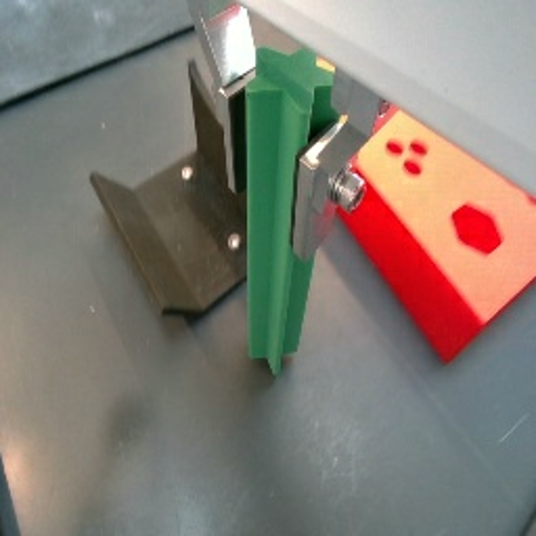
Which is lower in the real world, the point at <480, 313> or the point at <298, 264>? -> The point at <480, 313> is lower.
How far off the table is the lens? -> The camera is at 22.3 cm.
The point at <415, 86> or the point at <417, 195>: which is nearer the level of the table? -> The point at <417, 195> is lower.
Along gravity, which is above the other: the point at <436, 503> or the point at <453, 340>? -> The point at <453, 340> is higher.
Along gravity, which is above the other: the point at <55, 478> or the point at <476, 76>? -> The point at <476, 76> is higher.
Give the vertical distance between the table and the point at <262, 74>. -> Its height is 14.7 cm.
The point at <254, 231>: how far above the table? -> It's 9.4 cm up.
